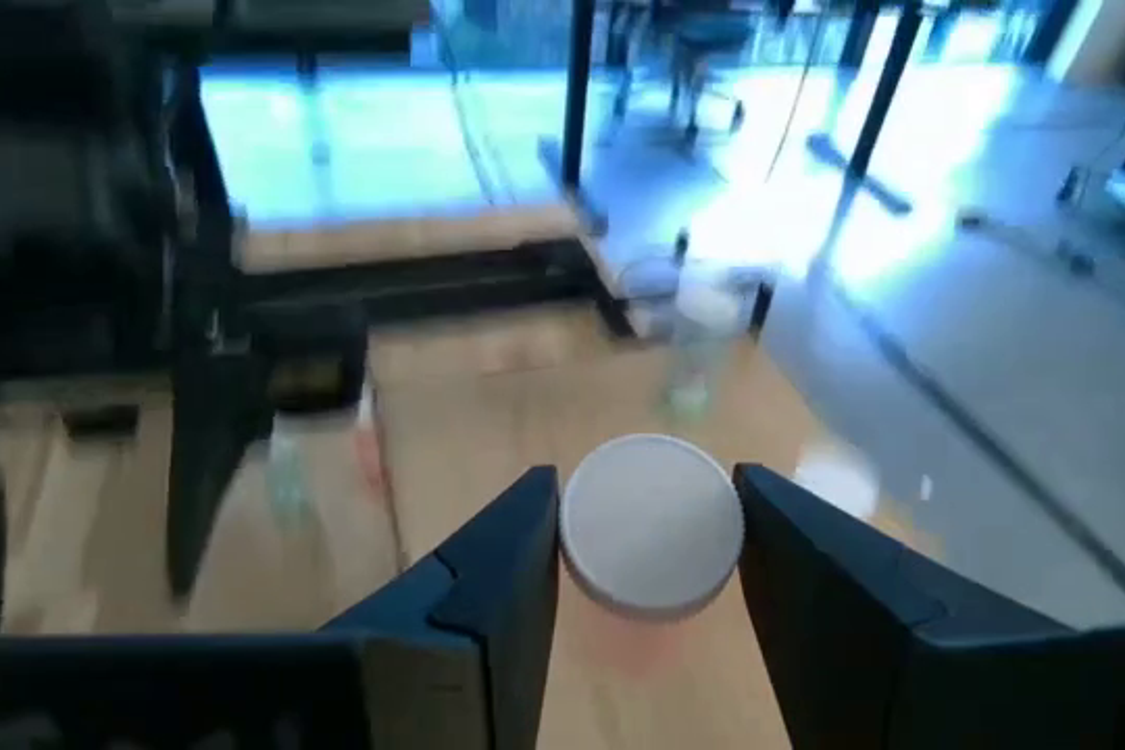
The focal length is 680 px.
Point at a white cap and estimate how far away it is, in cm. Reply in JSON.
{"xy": [651, 519], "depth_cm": 9.8}
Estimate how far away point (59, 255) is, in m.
0.207
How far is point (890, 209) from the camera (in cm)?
281.3
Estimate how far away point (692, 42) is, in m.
3.071
